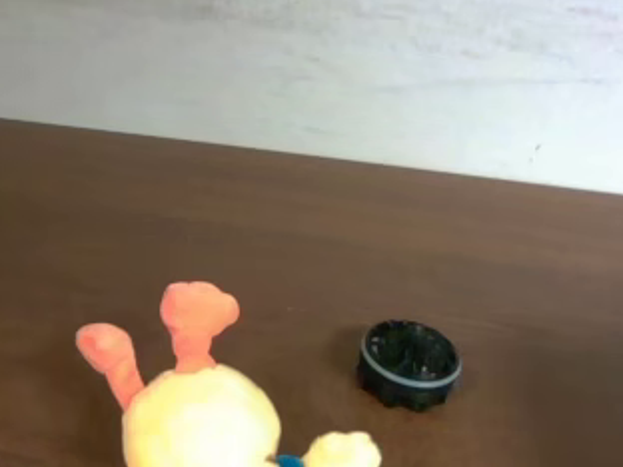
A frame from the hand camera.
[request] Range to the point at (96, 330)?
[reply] 289mm.
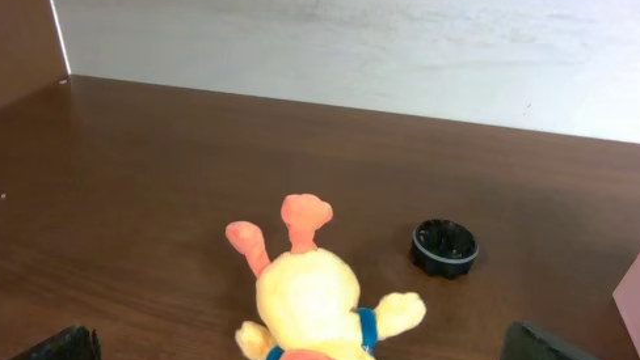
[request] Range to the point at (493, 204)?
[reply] 435mm.
